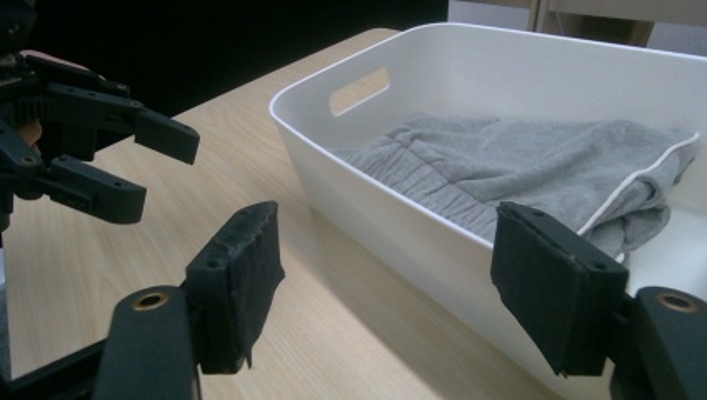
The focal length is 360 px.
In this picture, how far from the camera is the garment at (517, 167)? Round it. 26cm.
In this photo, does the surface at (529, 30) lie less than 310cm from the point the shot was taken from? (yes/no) Yes.
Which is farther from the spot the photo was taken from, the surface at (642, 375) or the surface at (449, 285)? The surface at (449, 285).
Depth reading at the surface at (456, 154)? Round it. 27cm.
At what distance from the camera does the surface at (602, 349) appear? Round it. 7cm.
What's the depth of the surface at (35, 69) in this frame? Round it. 21cm.
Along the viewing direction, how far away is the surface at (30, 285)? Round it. 30cm.
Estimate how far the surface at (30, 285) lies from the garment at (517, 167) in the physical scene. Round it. 40cm.
